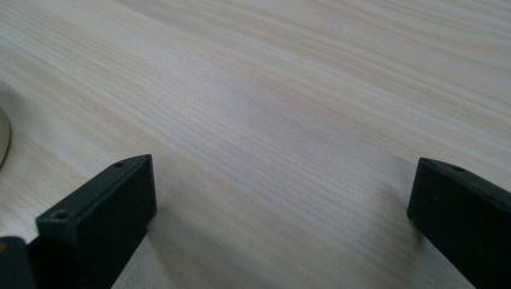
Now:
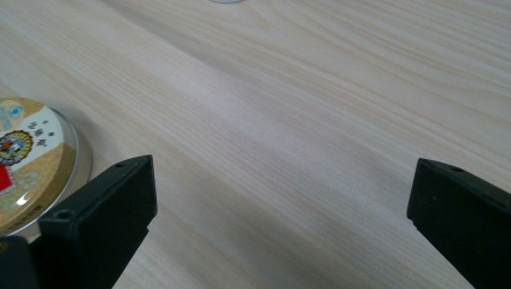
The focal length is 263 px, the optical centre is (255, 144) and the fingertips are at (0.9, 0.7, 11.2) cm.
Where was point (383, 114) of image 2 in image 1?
[384, 74]
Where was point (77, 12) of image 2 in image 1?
out of view
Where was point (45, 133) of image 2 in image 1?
out of view
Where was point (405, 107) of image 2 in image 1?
[409, 65]
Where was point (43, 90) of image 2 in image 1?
out of view
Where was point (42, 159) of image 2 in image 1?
out of view
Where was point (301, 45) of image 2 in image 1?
[282, 4]
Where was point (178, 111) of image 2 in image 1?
[132, 77]
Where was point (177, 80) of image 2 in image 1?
[132, 43]
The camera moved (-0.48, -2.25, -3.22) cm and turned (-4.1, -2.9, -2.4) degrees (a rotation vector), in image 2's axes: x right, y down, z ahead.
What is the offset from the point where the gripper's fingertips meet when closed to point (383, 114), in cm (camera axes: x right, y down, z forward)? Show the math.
Same point in image 1: (384, 74)
Lens distortion: small
Corrected for the turn = (384, 74) rotated by (4.1, 2.9, 2.4) degrees = (407, 57)
Shift in y = 57 - 114 = -57 px
Pixels from centre = 57 - 144 = -87 px
Depth = (focal length × move down - pixels from centre × move ahead) / shift = (263 × (-2.25) - (-87) × (-3.22)) / (-57) = (-591.75 - 280.14) / (-57) = -871.89 / (-57) = 15.3 cm
Right of the camera = (x - centre x) × depth / focal length = (383 - 255) × 15.3 / 263 = 7.4 cm
Down from the camera = (y - centre y) × depth / focal length = (114 - 144) × 15.3 / 263 = -1.7 cm
Offset = (right, down, depth) - fingertips = (7.4, -1.7, 15.3) - (0.9, 0.7, 11.2) = (6.5, -2.4, 4.1) cm
Between the fingers? no
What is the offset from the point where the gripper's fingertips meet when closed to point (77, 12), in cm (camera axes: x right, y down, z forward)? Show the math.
Same point in image 1: out of view, so can't triangulate
Estimated depth ≈ 18.8 cm
Right of the camera = (x - centre x) × depth / focal length = (77 - 255) × 18.8 / 263 = -12.7 cm
Down from the camera = (y - centre y) × depth / focal length = (12 - 144) × 18.8 / 263 = -9.4 cm
Offset = (right, down, depth) - fingertips = (-12.7, -9.4, 18.8) - (0.9, 0.7, 11.2) = (-13.6, -10.1, 7.6) cm
Between the fingers? no
